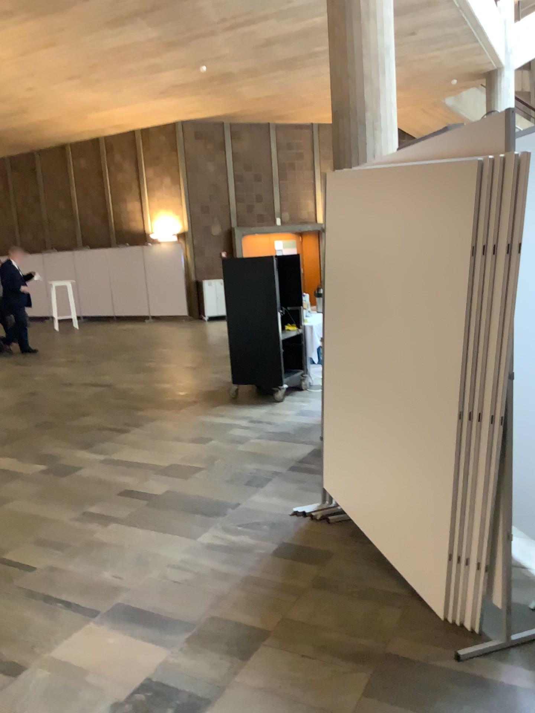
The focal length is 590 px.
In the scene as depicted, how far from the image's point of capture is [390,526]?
275 centimetres

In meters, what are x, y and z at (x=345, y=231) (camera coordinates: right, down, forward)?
(0.37, -0.60, 2.86)

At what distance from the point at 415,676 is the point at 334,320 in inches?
65.5

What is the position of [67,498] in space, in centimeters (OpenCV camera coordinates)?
(-134, 96, 392)

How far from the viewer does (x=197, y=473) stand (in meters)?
4.21

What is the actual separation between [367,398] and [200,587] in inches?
46.9

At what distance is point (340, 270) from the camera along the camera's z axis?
9.73ft

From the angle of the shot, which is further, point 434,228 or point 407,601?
point 407,601

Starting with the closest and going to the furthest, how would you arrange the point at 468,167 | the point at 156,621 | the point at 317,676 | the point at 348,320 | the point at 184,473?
the point at 468,167, the point at 317,676, the point at 156,621, the point at 348,320, the point at 184,473

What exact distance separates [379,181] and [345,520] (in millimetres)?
1843

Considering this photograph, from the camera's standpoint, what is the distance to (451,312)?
7.06 feet

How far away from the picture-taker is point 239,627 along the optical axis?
245 centimetres

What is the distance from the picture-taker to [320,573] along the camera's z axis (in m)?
2.81

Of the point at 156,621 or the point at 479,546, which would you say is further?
the point at 156,621

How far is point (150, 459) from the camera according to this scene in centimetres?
455

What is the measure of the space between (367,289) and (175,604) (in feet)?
5.48

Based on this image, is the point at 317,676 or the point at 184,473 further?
the point at 184,473

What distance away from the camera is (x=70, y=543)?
130 inches

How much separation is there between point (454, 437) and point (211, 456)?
104 inches

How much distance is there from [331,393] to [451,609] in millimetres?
1241

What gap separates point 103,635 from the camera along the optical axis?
2.46m

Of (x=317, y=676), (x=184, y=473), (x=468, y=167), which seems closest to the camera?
(x=468, y=167)

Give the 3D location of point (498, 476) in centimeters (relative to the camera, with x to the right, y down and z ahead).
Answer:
(84, 44, 215)
